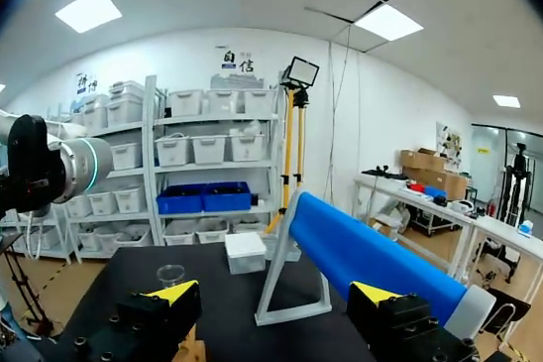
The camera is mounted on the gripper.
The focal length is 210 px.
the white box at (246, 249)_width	107 mm
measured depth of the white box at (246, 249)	560 mm
